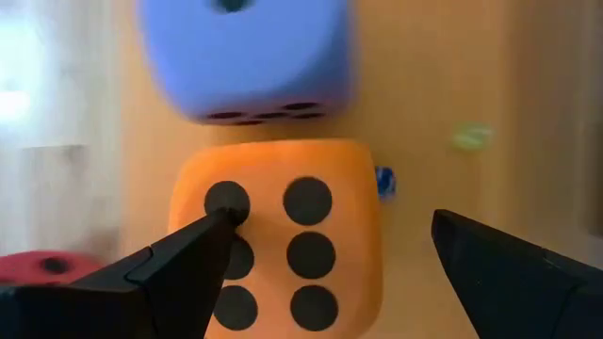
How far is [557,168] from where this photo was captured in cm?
17.0

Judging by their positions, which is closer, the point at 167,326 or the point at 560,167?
the point at 167,326

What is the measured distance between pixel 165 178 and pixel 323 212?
13.7 cm

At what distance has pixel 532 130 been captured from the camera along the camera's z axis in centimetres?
17.0

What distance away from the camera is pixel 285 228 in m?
0.102

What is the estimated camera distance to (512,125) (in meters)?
0.170

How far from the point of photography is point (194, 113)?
12.2cm

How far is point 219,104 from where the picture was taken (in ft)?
0.378

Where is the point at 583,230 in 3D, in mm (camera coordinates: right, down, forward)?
(158, 33, 170)

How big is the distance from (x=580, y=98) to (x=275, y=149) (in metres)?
0.178

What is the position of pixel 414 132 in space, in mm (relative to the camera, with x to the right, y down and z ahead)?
(65, -23, 179)

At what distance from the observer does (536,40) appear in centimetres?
16.8

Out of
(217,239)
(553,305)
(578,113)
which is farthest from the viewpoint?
(578,113)

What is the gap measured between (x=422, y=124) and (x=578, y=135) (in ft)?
0.279

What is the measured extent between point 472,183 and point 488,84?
0.187ft

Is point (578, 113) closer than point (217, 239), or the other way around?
point (217, 239)

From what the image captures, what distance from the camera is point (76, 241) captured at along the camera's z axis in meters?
0.208

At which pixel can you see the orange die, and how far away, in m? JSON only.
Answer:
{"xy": [282, 246], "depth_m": 0.103}
